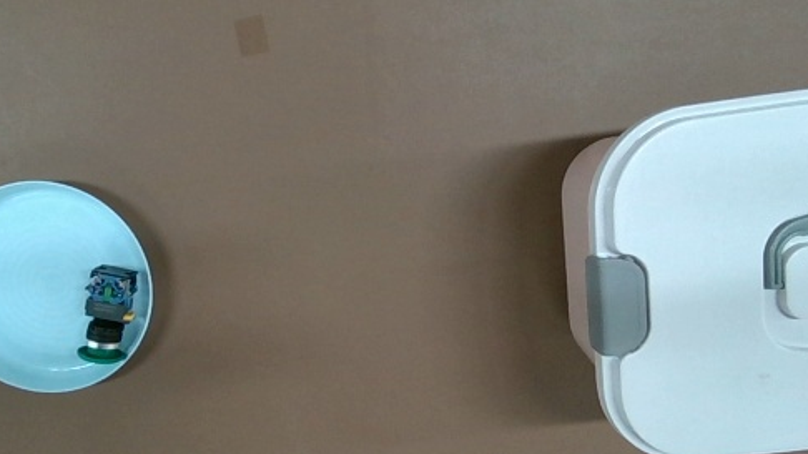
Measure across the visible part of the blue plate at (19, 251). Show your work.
Physical span ≈ 18.3 cm
Opposite edges: (43, 182), (43, 391)
Apparent span = 391 - 182 = 209 px
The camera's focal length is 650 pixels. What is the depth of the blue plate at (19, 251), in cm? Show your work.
Depth = focal length · physical span / apparent span = 650 · 18.3 / 209 = 56.9 cm
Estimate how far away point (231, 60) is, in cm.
53.2
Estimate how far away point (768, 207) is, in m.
0.40
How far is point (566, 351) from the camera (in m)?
0.57
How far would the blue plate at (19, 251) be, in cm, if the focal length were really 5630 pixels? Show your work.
Depth = focal length · physical span / apparent span = 5630 · 18.3 / 209 = 493.0 cm
